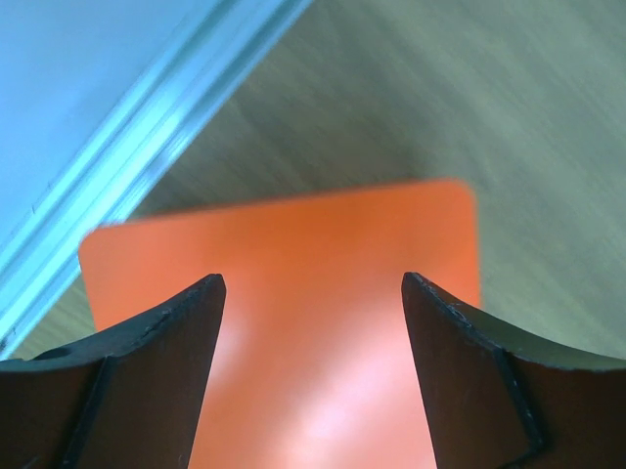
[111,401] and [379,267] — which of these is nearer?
[111,401]

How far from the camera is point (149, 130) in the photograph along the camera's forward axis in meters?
0.236

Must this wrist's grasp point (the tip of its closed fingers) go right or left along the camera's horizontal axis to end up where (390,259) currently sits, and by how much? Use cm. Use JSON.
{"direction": "right", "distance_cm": 3.8}

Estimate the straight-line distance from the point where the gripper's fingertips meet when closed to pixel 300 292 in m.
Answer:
0.041

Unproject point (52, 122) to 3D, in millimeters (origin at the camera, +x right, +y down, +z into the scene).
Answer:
(-160, -70, 229)

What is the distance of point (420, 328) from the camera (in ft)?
0.417

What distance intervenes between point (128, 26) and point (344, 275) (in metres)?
0.189

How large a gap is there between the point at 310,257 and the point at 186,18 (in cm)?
16.3

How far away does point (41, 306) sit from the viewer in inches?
10.04

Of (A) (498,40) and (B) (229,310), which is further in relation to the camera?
(A) (498,40)

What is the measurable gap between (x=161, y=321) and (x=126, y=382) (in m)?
0.022

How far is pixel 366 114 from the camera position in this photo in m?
0.238

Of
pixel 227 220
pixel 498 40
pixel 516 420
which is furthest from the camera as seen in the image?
pixel 498 40

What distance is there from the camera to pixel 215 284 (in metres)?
0.139

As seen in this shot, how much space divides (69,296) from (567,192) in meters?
0.344

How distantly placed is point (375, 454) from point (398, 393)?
0.130 feet

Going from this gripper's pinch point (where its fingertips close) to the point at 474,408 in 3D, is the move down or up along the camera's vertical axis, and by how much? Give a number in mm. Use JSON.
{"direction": "down", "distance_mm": 21}

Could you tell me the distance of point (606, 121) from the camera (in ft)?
0.812

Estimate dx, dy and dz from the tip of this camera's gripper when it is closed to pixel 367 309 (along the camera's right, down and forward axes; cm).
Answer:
(2.7, 1.8, 4.3)

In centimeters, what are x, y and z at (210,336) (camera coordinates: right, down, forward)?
(-3.7, 3.4, 13.3)

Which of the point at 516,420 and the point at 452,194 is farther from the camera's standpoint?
the point at 452,194

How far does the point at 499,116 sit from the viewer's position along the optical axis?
0.243m

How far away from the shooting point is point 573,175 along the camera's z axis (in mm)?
254

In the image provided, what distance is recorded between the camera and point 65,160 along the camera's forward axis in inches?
9.34

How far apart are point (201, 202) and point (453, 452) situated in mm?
199

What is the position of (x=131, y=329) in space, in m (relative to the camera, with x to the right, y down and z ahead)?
(-0.044, 0.022, 0.090)

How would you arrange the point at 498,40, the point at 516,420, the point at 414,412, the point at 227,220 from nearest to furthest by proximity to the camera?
1. the point at 516,420
2. the point at 227,220
3. the point at 414,412
4. the point at 498,40
